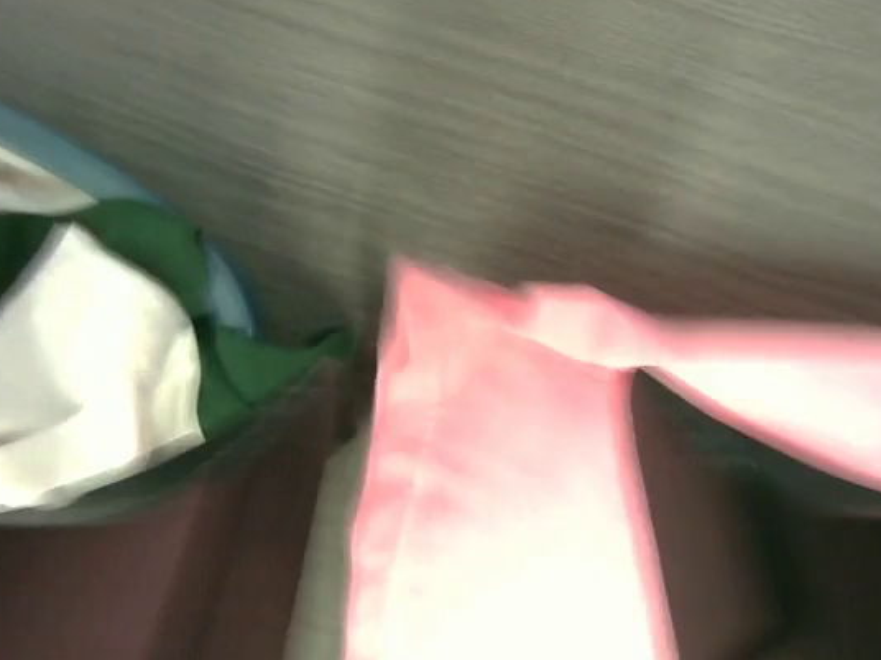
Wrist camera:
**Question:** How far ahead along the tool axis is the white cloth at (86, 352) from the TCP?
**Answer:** 4.6 cm

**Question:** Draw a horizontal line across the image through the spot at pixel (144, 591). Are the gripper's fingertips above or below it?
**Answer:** above

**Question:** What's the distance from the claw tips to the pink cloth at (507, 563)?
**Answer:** 19.0 cm

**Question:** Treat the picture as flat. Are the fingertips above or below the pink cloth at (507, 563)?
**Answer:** above

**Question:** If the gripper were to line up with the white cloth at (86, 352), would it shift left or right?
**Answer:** left

